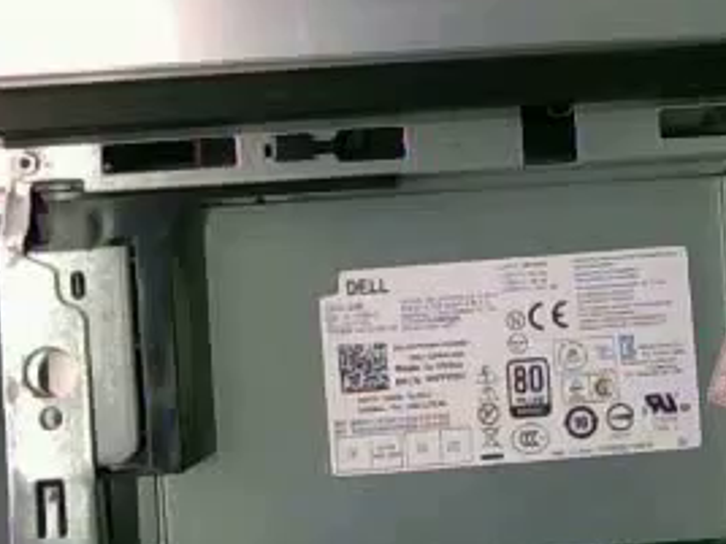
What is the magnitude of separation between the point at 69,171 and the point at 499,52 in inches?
7.82

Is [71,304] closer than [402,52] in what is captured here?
Yes

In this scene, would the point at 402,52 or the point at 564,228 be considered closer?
the point at 564,228

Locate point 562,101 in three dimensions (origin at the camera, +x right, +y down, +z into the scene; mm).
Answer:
(40, -34, 209)

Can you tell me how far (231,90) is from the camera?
0.214 meters

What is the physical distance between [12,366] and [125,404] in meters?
0.023

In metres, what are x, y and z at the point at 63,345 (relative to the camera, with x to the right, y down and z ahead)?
(-0.058, 0.014, 0.217)

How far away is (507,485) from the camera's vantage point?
8.76 inches

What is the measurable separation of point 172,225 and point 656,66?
103 millimetres

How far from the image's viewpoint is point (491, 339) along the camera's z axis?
0.222 m

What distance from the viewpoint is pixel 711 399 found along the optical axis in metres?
0.218

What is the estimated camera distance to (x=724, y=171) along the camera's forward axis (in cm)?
21.6

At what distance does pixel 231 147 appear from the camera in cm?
21.7

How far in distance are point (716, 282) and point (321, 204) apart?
0.084 m

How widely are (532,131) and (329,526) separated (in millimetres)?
91

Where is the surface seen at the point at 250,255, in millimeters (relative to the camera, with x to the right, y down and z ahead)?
(-23, -4, 226)

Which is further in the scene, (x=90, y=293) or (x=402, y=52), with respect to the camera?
(x=402, y=52)

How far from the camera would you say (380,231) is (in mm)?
224

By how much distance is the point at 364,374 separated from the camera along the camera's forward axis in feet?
0.737

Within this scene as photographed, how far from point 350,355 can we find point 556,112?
6.6 centimetres

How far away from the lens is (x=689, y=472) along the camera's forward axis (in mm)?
219
